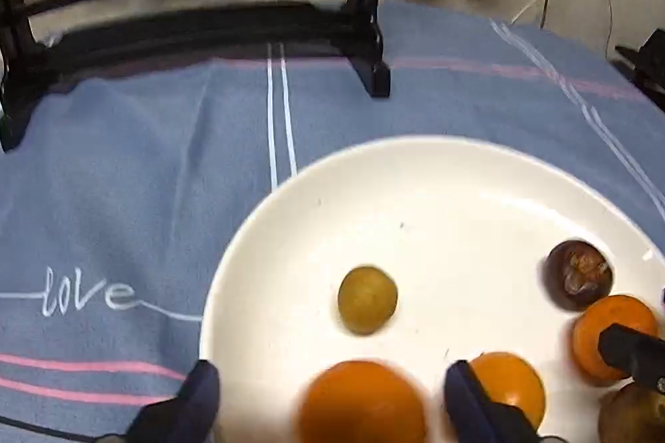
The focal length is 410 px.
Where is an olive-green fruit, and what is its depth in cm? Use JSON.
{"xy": [367, 300], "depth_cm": 16.8}
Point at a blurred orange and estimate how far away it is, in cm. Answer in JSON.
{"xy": [362, 423], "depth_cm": 12.1}
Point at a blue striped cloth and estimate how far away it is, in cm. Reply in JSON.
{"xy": [63, 210], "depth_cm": 21.5}
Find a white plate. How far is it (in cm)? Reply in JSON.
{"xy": [464, 183], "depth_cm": 23.3}
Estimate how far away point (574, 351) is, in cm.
17.2
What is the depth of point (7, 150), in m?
0.26
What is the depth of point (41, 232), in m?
0.20
